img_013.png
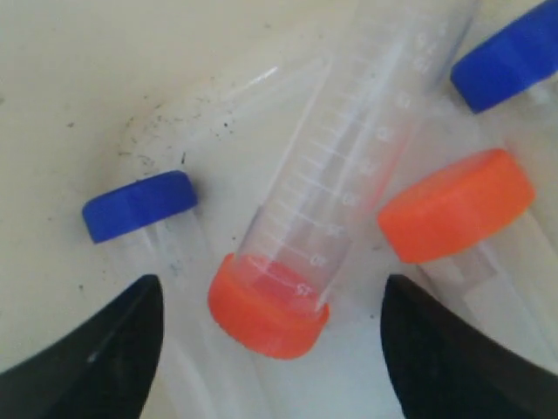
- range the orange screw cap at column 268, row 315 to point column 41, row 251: 0.070 meters.
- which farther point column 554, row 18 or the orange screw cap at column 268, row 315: The orange screw cap at column 268, row 315.
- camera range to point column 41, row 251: 0.127 meters.
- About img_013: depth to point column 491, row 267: 0.118 meters.
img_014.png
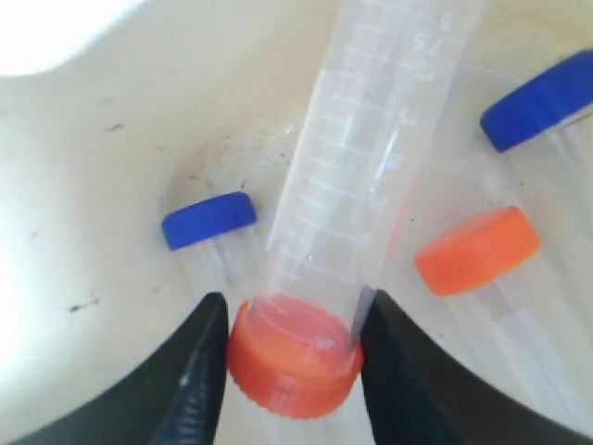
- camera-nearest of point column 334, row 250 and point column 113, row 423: Point column 113, row 423.
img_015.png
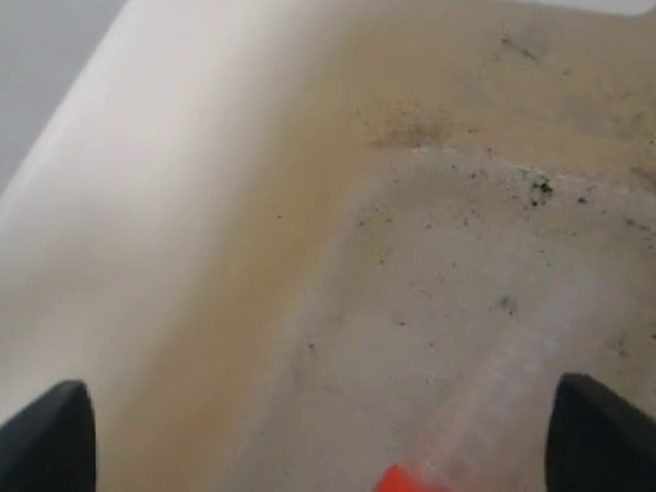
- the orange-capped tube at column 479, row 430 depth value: 0.264 meters.
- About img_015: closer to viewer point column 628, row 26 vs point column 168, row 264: Point column 628, row 26.
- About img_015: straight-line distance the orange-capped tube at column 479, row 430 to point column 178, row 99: 0.152 meters.
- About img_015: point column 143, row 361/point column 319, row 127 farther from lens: Point column 319, row 127.
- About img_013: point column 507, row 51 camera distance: 0.094 meters.
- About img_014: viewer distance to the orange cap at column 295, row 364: 0.101 meters.
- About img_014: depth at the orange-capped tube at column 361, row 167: 0.120 meters.
